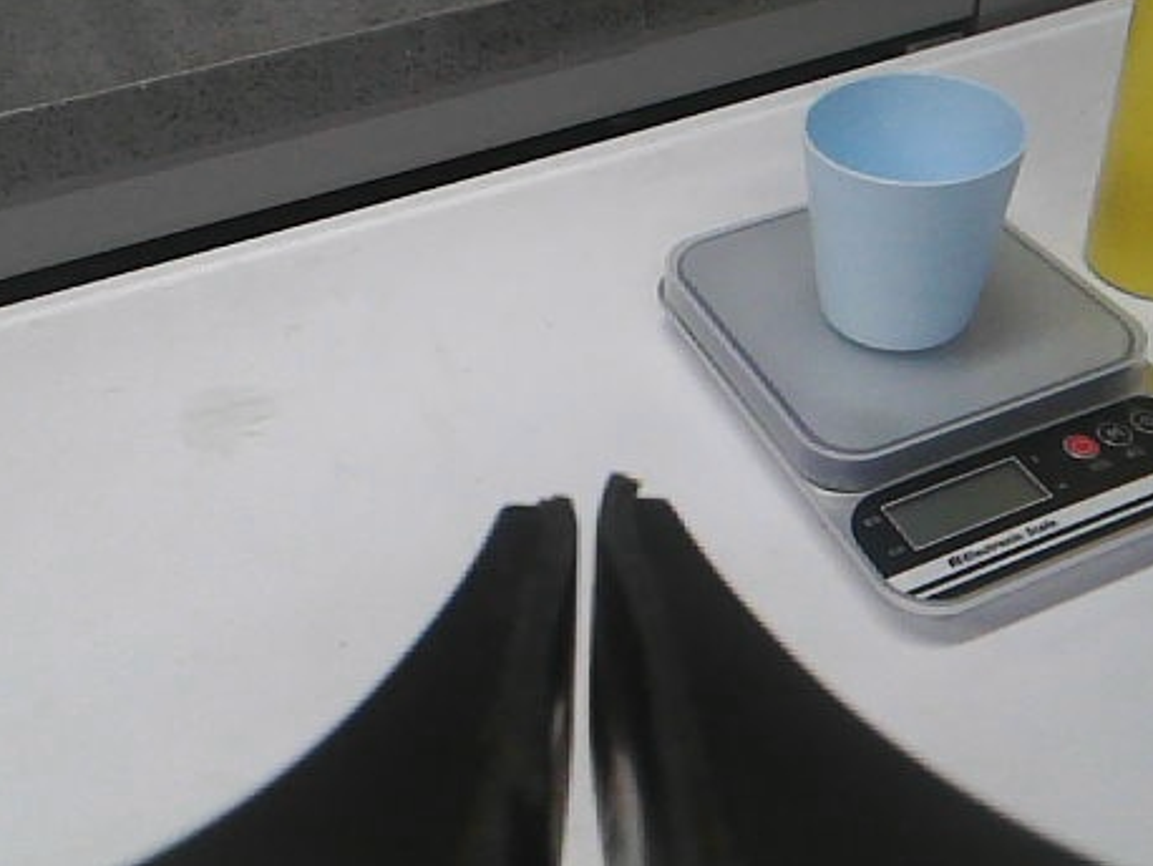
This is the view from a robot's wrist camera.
1. How wide is the cup, so I know how far to open the claw? Tell me briefly.
roughly 6.6cm
2. how long is the cup
Tell me briefly.
Around 10.1cm long.
3. Range to the scale? Answer in a sentence.
It's about 43.7cm away.
